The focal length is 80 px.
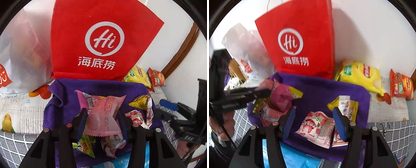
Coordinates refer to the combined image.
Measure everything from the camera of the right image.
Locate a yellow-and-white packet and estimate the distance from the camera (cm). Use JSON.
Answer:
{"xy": [346, 107], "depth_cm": 15.0}

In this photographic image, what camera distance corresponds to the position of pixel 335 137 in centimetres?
14.7

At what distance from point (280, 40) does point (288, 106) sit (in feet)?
0.632

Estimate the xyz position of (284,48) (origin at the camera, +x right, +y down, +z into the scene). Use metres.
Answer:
(-0.089, -0.118, 0.208)

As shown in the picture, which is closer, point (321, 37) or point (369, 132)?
point (369, 132)

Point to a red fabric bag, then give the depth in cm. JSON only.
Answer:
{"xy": [302, 39], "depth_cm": 16.7}

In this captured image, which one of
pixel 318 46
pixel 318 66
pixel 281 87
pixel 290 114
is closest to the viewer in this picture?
pixel 290 114

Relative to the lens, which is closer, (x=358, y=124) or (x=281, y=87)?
(x=358, y=124)

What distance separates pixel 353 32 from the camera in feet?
0.637

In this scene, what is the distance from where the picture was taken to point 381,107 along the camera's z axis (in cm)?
18.8

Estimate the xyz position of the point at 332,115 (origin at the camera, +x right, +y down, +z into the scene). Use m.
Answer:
(0.049, 0.073, 0.201)

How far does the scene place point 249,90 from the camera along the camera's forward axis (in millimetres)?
152

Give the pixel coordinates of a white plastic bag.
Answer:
[244, 51]

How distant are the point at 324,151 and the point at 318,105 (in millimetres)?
128

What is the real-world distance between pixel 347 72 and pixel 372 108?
140 millimetres

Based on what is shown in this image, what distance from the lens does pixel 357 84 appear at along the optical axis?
215 mm

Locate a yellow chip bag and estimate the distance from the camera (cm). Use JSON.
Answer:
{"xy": [360, 75], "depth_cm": 22.7}

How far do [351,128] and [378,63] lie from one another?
32.3cm

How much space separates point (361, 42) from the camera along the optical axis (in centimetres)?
21.2

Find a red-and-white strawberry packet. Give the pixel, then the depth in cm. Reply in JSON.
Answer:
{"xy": [314, 124], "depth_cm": 16.2}

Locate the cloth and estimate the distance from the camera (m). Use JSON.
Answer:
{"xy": [319, 90], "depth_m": 0.253}

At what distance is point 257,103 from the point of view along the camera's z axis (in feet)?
0.548

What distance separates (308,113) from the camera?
20.2cm
